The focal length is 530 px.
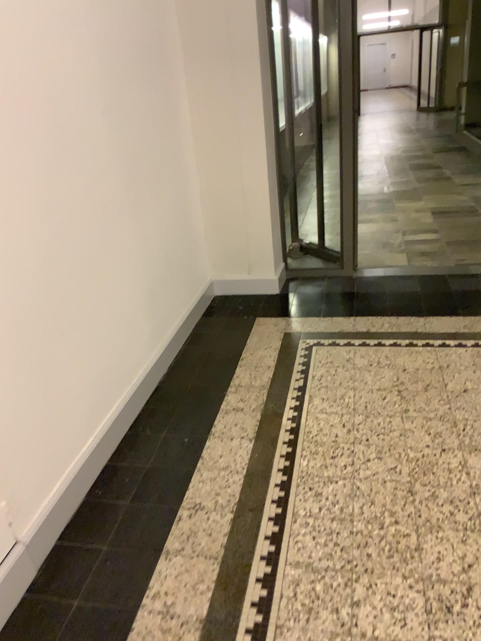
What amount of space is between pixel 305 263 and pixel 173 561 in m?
2.56

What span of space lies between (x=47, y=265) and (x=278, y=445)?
113 centimetres

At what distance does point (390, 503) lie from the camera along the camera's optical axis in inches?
71.4

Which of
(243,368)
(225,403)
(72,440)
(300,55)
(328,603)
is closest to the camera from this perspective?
(328,603)

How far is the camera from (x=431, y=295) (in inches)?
135

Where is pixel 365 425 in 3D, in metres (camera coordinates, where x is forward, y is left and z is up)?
(2.23, -0.53, -0.47)

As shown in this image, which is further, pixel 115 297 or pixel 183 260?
pixel 183 260

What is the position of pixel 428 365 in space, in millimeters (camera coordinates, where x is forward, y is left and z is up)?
(2627, -936, -258)

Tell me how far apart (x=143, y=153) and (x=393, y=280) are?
6.43 ft

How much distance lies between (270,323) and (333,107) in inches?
58.2

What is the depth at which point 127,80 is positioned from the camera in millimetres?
2434

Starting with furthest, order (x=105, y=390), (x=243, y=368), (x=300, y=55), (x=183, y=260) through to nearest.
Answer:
(x=300, y=55) → (x=183, y=260) → (x=243, y=368) → (x=105, y=390)

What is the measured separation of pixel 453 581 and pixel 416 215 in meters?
3.94

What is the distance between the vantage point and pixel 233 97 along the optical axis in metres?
3.21

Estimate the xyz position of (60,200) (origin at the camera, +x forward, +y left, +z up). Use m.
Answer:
(1.88, 0.64, 0.40)

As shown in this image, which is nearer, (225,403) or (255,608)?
(255,608)

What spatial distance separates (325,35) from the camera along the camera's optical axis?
10.8 ft

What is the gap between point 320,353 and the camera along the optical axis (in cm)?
284

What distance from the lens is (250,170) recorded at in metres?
3.35

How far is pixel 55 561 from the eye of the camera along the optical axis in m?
1.71

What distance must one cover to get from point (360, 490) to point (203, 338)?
1.48m

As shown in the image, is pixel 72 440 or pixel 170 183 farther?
pixel 170 183

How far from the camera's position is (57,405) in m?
1.86
